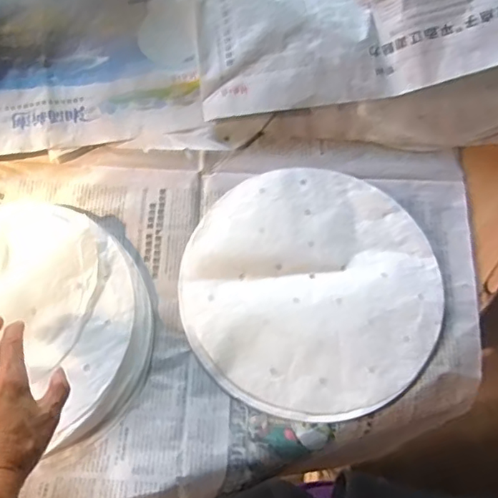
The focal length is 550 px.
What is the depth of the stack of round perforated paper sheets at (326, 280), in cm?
53.5
